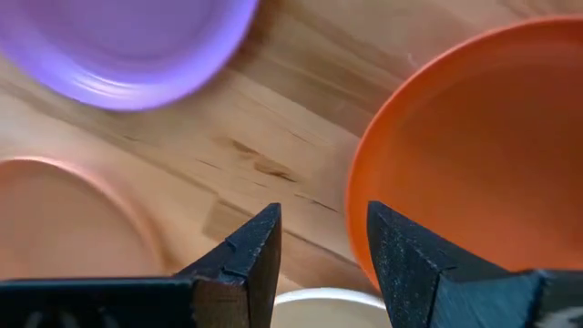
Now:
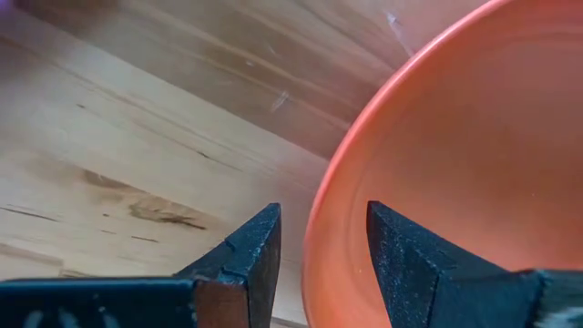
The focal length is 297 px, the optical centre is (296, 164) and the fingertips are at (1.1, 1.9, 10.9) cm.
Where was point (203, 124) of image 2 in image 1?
[297, 118]
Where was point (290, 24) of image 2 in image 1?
[348, 62]
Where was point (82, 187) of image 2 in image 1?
[232, 150]
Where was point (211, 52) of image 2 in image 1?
[305, 79]
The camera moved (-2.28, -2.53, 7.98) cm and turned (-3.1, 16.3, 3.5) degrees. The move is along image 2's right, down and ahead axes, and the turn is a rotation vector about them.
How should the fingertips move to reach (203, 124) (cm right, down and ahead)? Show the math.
Match in image 1: (297, 118)
Lens distortion: small
Without the rotation = (297, 118) rotated by (3.1, -16.3, -3.5) degrees = (206, 102)
Disparity in y = 102 - 124 = -22 px
Pixels from centre = 102 - 164 = -62 px
Depth = (focal length × move down - pixels from centre × move ahead) / disparity = (297 × (-2.53) - (-62) × 7.98) / (-22) = (-751.41 - (-494.76)) / (-22) = -256.65 / (-22) = 11.7 cm
Right of the camera = (x - centre x) × depth / focal length = (203 - 296) × 11.7 / 297 = -3.7 cm
Down from the camera = (y - centre y) × depth / focal length = (124 - 164) × 11.7 / 297 = -1.6 cm
From the fingertips = (right, down, depth) - fingertips = (-3.7, -1.6, 11.7) - (1.1, 1.9, 10.9) = (-4.8, -3.5, 0.8) cm
If I closed now, would that point be between the fingertips? no
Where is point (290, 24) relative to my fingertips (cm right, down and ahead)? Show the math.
Match in image 1: (348, 62)
Lens distortion: small
Without the rotation = (348, 62) rotated by (3.1, -16.3, -3.5) degrees = (256, 44)
Disparity in x = 256 - 290 = -34 px
Pixels from centre = 256 - 296 = -40 px
Depth = (focal length × move right - pixels from centre × move ahead) / disparity = (297 × (-2.28) - (-40) × 7.98) / (-34) = (-677.16 - (-319.2)) / (-34) = -357.96 / (-34) = 10.5 cm
Right of the camera = (x - centre x) × depth / focal length = (290 - 296) × 10.5 / 297 = -0.2 cm
Down from the camera = (y - centre y) × depth / focal length = (24 - 164) × 10.5 / 297 = -4.9 cm
From the fingertips = (right, down, depth) - fingertips = (-0.2, -4.9, 10.5) - (1.1, 1.9, 10.9) = (-1.3, -6.8, -0.4) cm
If I closed now, would that point be between the fingertips? no
